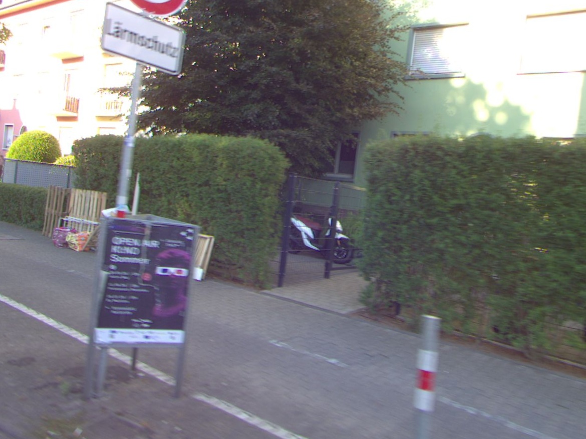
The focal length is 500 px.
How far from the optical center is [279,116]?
11.4 metres

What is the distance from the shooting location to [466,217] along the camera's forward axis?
19.0ft

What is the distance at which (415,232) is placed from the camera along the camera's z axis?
616 cm

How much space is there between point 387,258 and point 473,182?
1469 mm

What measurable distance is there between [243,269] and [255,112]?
4045 millimetres

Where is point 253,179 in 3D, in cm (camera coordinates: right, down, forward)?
(-61, -60, 778)

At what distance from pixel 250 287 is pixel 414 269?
3.03m

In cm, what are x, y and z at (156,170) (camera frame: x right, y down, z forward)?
(-248, -87, 912)

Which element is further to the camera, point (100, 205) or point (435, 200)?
point (100, 205)

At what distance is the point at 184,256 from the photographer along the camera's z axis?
12.0 ft

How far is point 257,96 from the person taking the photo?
11221 millimetres

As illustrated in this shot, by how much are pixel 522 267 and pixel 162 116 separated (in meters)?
9.61

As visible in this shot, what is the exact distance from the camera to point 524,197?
5349mm

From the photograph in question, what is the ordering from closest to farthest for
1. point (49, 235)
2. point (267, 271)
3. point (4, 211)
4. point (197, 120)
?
point (267, 271) → point (49, 235) → point (197, 120) → point (4, 211)

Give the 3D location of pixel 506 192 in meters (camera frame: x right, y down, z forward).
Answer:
(2.39, -0.29, 5.43)

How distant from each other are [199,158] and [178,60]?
187 inches

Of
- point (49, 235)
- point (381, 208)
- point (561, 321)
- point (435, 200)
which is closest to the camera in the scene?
point (561, 321)

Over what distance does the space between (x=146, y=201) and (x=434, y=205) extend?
5876mm

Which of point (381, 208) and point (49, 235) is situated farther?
point (49, 235)

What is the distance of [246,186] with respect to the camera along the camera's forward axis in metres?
7.73

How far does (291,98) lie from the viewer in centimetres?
1121

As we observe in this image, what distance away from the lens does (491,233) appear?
5.57 meters

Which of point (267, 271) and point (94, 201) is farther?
point (94, 201)
